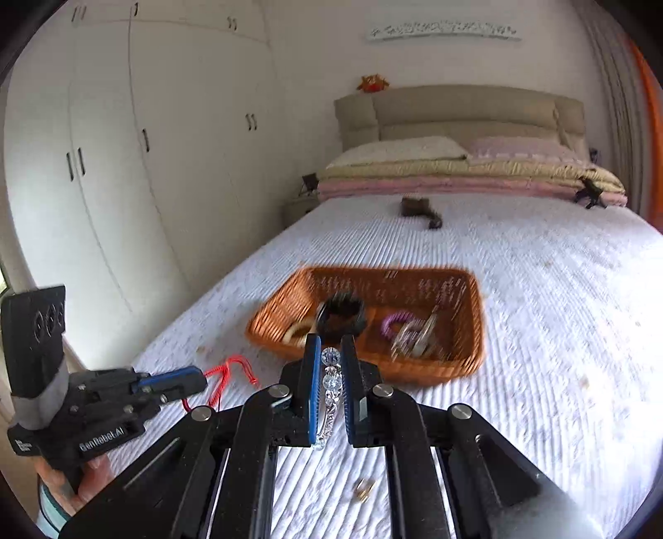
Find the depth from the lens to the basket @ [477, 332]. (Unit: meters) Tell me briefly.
Maybe 0.227 meters.

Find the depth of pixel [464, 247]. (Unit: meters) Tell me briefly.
Maybe 0.532 meters.

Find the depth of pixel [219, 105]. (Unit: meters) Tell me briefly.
Maybe 1.233 meters.

